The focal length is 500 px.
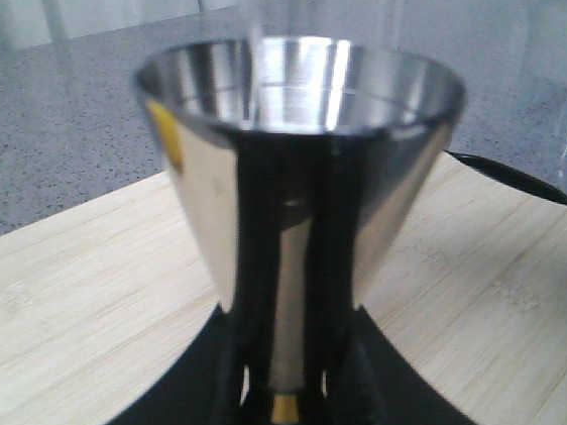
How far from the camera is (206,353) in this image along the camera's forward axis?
0.08 m

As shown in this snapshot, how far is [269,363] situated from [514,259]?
0.644 ft

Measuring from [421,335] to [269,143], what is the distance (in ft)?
0.55

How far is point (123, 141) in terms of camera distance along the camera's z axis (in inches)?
14.40

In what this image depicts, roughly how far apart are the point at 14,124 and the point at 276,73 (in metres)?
0.33

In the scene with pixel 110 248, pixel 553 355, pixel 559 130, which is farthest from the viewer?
pixel 559 130

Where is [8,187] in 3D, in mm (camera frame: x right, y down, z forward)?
(-172, -16, 317)

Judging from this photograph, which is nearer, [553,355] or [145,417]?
[145,417]

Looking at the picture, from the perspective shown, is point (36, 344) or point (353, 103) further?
point (36, 344)

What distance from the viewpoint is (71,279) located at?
22.9 cm

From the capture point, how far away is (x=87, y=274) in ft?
0.76

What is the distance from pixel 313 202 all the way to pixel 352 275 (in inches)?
0.83

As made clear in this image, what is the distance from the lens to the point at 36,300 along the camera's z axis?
219 millimetres

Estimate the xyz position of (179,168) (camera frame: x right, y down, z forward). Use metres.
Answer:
(-0.017, -0.007, 0.081)

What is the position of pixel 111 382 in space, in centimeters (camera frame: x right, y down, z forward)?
(-6.3, 6.2, 18.8)

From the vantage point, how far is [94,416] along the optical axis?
0.581ft

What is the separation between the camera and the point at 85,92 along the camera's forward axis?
0.43 meters

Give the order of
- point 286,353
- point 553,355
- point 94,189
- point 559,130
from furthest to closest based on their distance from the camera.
point 559,130
point 94,189
point 553,355
point 286,353

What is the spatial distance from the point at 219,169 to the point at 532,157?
1.134 feet

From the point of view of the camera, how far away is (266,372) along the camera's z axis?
0.267 feet

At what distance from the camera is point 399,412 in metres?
0.07

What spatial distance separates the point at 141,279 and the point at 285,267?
0.557 ft

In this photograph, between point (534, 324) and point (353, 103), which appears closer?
point (353, 103)
